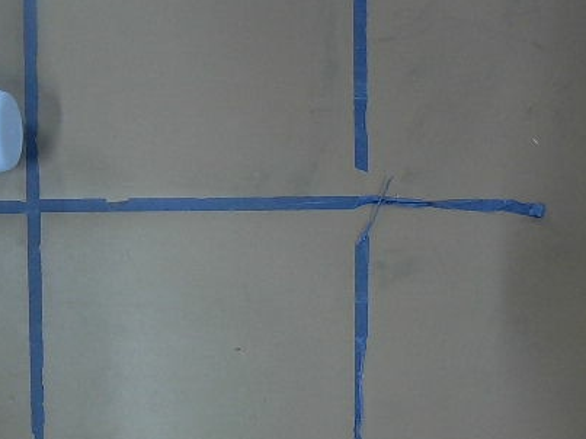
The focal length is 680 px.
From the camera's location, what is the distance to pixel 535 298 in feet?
1.64

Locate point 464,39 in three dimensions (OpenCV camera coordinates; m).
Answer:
(0.126, -0.131, 0.497)

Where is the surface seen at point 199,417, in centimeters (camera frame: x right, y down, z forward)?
(-7.0, 15.0, 50.5)

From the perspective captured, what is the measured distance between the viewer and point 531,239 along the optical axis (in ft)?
1.64

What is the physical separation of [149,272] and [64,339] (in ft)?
0.27

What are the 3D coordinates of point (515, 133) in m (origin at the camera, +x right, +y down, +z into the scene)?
(0.164, -0.064, 0.498)

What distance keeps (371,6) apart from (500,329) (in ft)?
0.84

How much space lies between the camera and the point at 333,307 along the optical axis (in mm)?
503

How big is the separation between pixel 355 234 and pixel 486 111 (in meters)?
0.13

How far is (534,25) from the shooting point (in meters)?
0.50

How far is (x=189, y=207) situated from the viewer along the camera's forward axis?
1.648ft

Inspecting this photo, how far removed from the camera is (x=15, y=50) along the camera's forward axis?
0.50m

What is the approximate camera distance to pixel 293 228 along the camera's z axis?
502mm

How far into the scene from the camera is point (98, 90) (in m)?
0.50

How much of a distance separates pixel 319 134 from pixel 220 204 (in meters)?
0.09

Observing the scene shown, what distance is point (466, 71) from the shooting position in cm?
49.8

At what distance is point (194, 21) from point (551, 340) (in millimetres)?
356
